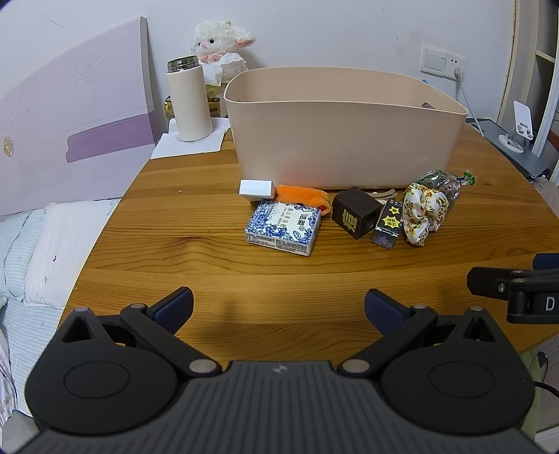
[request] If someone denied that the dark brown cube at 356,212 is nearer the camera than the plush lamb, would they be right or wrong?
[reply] wrong
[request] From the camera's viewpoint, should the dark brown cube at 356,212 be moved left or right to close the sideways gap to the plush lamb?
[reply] left
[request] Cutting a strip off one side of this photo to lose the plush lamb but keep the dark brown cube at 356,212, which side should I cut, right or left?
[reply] left
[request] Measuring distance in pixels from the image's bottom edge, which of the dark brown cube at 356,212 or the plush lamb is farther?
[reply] the plush lamb
